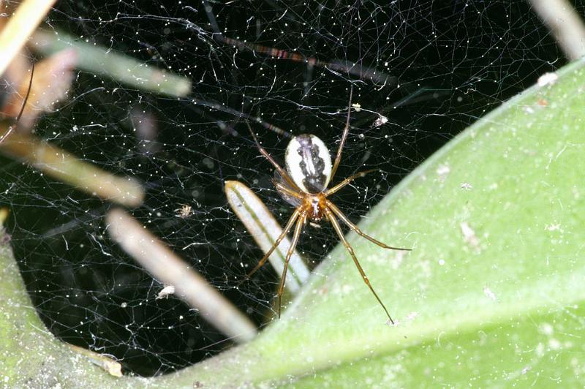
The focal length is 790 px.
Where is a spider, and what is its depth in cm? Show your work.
Position in the image: (314, 195)
Opposite edges: (303, 134), (393, 322)
Size in the image = sqrt((393 - 303)**2 + (322 - 134)**2) = 208 px
Physical size ~ 1.3 cm
Distance from the camera = focal length * physical size / size in the image = 790 * 1.3 / 208 = 4.9 cm
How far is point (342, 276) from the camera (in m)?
0.042
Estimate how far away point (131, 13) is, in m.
0.050
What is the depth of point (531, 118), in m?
0.040
